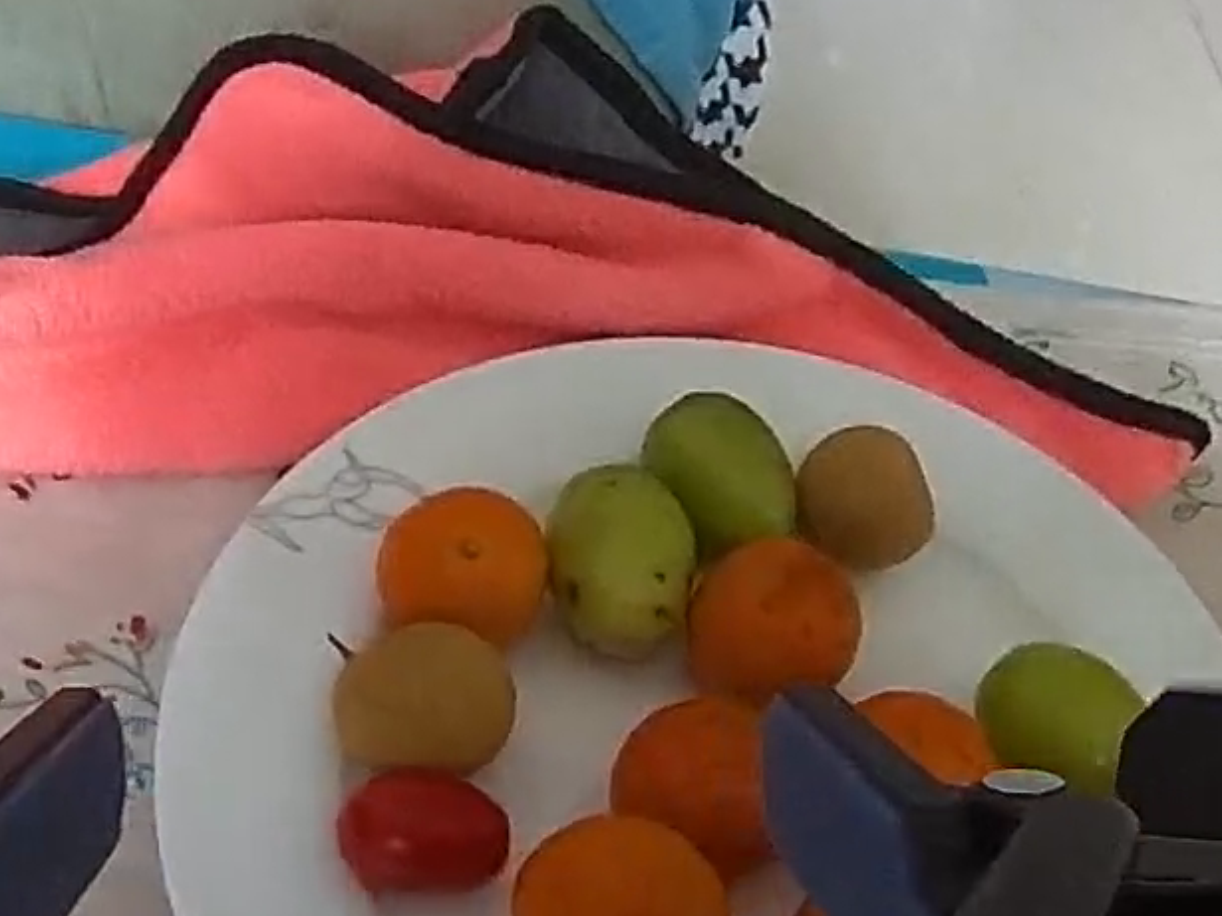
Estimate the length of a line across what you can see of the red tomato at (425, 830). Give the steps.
Real size ≈ 2.7 cm
Edges: (336, 830), (507, 830)
Size in the image = 507 - 336 = 171 px
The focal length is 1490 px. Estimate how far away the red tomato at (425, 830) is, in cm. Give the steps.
Depth = focal length · real size / size in the image = 1490 · 2.7 / 171 = 23.5 cm
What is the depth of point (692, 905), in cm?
20.4
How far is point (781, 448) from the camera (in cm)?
28.2
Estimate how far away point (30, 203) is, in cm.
32.9
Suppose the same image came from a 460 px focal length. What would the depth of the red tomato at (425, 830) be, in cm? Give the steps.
Depth = focal length · real size / size in the image = 460 · 2.7 / 171 = 7.3 cm
